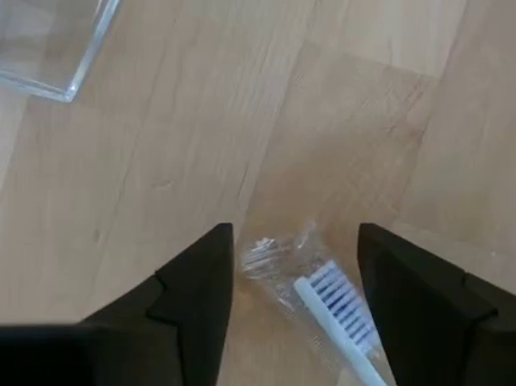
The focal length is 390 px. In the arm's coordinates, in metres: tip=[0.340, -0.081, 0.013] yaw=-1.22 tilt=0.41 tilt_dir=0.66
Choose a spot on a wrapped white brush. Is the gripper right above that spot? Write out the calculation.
Wrapped white brush: at (336, 304)
Going straight down, the gripper lands at: (303, 231)
Gap right in the picture ≈ 0.011 m
Gap up in the picture ≈ -0.022 m
Picture right, in the arm's axes = (cos(yaw), sin(yaw)) = (cos(-1.22), sin(-1.22)) = (0.344, -0.939)
Picture up, in the arm's axes = (-sin(yaw), cos(yaw)) = (0.939, 0.344)
Move = gap right × picture right + gap up × picture up = 0.011 × (0.344, -0.939) + (-0.022) × (0.939, 0.344) = (-0.017, -0.018) m
Goal = tip + move = (0.340, -0.081) + (-0.017, -0.018) = (0.323, -0.099) m
Distance to move = √((-0.017)² + (-0.018)²) = 0.025 m
Lined up (within 0.02 m)? 0.025 ≥ 0.02, so no
